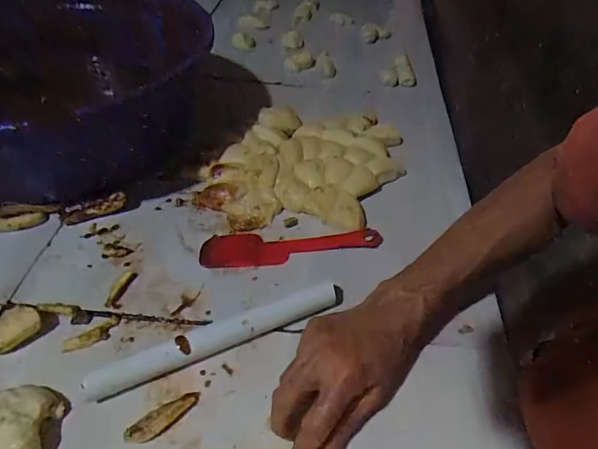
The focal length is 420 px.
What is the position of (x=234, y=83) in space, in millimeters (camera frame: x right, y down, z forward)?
(-100, -221, 667)

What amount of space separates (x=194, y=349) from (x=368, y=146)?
0.372 m

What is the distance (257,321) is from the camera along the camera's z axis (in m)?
0.394

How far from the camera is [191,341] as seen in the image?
382 mm

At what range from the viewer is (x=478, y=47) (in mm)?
511

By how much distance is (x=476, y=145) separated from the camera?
0.627 metres

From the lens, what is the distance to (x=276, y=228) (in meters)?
0.511

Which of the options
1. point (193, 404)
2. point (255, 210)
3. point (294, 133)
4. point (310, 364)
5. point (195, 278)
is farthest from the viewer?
point (294, 133)

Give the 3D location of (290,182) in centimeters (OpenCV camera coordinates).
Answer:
(-1.1, -5.4, 54.0)

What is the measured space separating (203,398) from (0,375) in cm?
18.3

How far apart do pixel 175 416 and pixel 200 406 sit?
0.023 m

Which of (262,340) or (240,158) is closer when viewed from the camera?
(262,340)

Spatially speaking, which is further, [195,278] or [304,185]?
[304,185]

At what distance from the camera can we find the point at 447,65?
1.825 ft

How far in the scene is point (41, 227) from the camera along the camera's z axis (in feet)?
1.676

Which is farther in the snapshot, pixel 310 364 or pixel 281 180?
pixel 281 180

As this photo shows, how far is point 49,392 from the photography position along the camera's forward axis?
1.204 feet

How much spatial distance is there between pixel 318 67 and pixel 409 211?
388mm

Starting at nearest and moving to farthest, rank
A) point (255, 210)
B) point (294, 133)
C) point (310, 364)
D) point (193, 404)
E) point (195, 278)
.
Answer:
point (310, 364)
point (193, 404)
point (195, 278)
point (255, 210)
point (294, 133)

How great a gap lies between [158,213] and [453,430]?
1.333ft

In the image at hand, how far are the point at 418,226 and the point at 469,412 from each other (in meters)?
0.240

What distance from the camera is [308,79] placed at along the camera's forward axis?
2.718 ft

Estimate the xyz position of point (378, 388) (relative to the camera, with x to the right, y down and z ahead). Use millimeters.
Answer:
(63, 128, 328)
